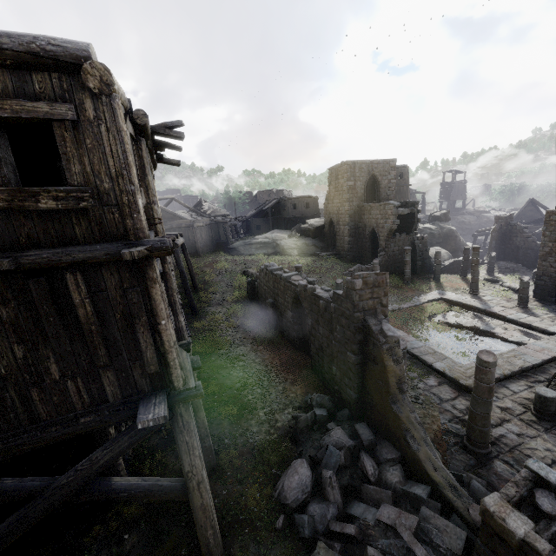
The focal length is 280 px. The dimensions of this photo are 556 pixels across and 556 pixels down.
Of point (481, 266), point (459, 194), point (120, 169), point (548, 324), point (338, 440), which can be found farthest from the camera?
point (459, 194)

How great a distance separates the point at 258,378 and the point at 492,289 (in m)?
22.2

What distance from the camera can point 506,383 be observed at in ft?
39.4

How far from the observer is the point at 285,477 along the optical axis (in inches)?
304

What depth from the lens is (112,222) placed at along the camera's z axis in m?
4.50

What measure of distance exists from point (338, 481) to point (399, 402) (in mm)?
2752

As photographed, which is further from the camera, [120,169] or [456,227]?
[456,227]

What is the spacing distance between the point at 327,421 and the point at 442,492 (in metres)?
3.78

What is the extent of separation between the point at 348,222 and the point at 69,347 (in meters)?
28.7

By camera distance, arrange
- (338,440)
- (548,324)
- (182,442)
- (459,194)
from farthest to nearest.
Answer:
(459,194), (548,324), (338,440), (182,442)

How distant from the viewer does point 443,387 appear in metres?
12.0

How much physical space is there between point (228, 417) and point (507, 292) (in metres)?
24.3

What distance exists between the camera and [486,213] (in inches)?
2023

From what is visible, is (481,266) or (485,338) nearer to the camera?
(485,338)

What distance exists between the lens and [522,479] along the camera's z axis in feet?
17.3

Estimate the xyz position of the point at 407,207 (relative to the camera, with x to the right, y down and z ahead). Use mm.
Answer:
(12775, -6964, 27344)

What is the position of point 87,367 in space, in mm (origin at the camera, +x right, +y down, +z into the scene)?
(-3223, 1505, 4699)

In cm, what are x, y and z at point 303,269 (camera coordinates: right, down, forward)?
(250, -81, 2712)

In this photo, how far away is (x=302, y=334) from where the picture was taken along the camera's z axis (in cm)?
1488

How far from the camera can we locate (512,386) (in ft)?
38.7

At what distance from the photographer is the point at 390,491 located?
6.80m

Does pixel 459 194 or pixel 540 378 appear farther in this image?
pixel 459 194

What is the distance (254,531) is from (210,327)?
1206 cm
